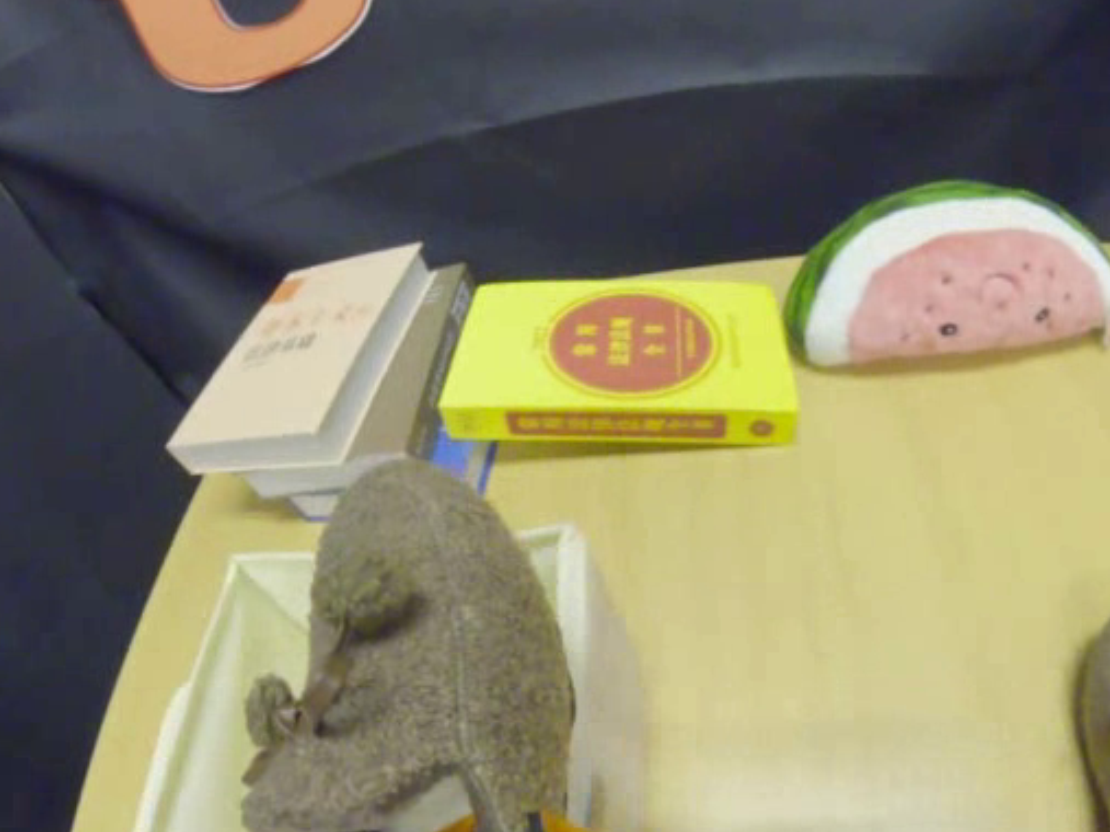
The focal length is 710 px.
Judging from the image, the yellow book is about 26.8 cm long.
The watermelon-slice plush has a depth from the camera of 45.0 cm.
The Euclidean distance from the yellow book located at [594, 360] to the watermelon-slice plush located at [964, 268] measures 31.4 cm.
